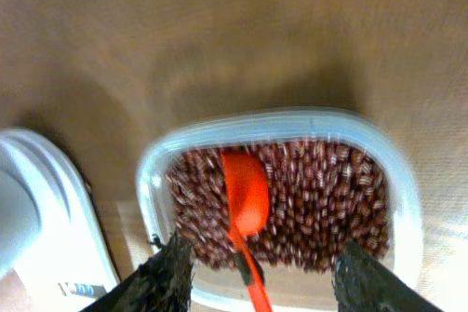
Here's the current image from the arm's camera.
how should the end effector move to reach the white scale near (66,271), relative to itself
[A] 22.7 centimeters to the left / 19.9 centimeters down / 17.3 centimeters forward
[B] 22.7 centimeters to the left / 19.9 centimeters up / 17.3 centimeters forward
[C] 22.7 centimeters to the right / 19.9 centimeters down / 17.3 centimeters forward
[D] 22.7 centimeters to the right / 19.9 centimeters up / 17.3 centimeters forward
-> [A] 22.7 centimeters to the left / 19.9 centimeters down / 17.3 centimeters forward
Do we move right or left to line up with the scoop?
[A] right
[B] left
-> [B] left
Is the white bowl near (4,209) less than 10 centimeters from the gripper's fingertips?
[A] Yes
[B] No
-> [B] No
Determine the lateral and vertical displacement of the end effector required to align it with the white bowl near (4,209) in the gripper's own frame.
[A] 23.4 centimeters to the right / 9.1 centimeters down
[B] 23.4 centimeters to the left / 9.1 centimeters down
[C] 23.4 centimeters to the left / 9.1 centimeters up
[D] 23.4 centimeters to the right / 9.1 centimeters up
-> [B] 23.4 centimeters to the left / 9.1 centimeters down
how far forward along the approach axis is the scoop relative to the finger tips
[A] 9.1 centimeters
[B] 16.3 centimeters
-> [A] 9.1 centimeters
